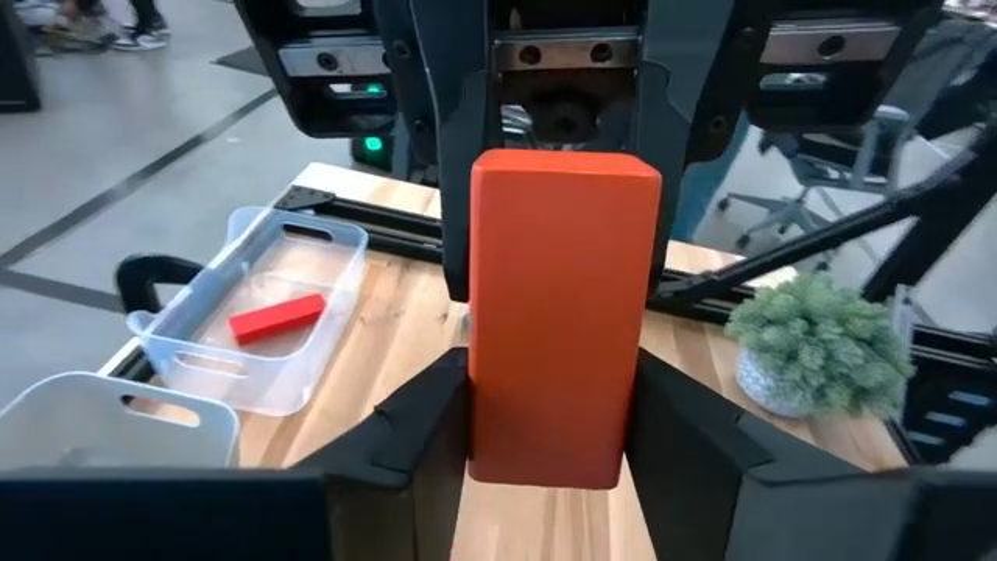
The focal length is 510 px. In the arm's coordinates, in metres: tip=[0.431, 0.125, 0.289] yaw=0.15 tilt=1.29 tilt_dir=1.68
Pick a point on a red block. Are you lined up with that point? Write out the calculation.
Red block: at (292, 314)
Going straight down, the gripper lands at: (548, 372)
Gap right in the picture ≈ -0.186 m
Gap up in the picture ≈ 0.308 m
Picture right, in the arm's axes = (cos(yaw), sin(yaw)) = (cos(0.15), sin(0.15)) = (0.989, 0.149)
Picture up, in the arm's axes = (-sin(yaw), cos(yaw)) = (-0.149, 0.989)
Move = gap right · picture right + gap up · picture up = -0.186 · (0.989, 0.149) + 0.308 · (-0.149, 0.989) = (-0.230, 0.277) m
Goal = tip + move = (0.431, 0.125) + (-0.230, 0.277) = (0.201, 0.402) m
Length of the move = √((-0.230)² + 0.277²) = 0.360 m
Lined up (within 0.02 m)? 0.360 ≥ 0.02, so no
